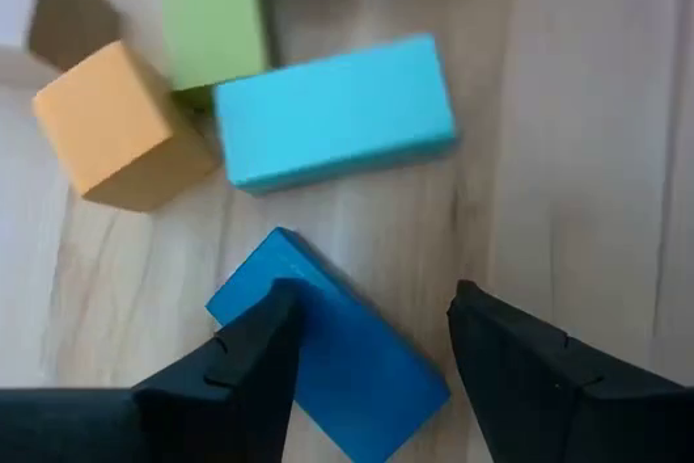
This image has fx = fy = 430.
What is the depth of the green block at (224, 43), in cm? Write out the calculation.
Physical size ~ 2.4 cm
Edge pixels: (167, 52), (265, 37)
Size in the image = sqrt((265 - 167)**2 + (52 - 37)**2) = 99 px
Distance from the camera = focal length * physical size / size in the image = 430 * 2.4 / 99 = 10.4 cm
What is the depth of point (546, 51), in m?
0.094
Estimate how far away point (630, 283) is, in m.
0.093
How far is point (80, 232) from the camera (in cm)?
10.8
